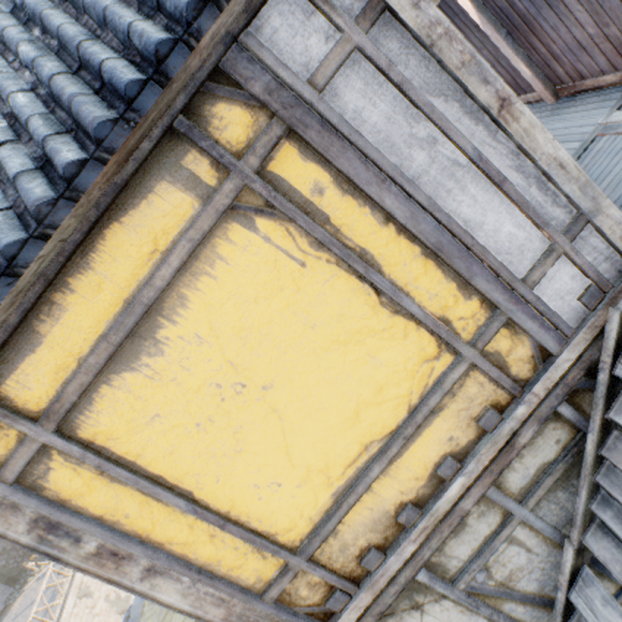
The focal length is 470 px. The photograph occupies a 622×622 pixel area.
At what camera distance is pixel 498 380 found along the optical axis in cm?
304

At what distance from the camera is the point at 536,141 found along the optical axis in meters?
2.56

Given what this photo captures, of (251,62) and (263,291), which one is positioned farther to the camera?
(263,291)

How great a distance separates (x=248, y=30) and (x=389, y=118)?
32.9 inches

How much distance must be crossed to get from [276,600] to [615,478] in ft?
7.93

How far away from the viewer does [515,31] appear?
197 inches

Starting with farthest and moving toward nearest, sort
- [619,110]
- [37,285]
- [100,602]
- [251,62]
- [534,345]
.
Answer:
[100,602] > [619,110] > [534,345] > [37,285] > [251,62]

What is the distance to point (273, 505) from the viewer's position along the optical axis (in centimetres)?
312

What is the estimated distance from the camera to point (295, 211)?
2539 millimetres

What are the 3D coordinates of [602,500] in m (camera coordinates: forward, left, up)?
(3.17, -2.03, -1.31)

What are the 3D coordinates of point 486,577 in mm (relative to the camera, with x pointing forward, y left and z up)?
(3527, -1322, -1974)

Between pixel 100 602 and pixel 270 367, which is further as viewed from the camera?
pixel 100 602

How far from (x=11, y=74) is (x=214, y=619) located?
3405mm

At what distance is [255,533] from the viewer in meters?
3.14

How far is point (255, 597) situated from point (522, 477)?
6.54 ft

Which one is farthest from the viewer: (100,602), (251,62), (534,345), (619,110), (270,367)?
(100,602)

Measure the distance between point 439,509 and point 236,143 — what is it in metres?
2.70

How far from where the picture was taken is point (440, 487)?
3.27 m

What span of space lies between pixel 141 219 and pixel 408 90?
1565 mm

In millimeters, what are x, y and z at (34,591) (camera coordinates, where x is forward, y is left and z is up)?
(30472, 16070, -16396)

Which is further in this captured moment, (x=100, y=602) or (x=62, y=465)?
(x=100, y=602)

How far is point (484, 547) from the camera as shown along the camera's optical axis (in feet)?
11.2

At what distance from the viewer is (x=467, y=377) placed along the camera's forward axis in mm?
3038
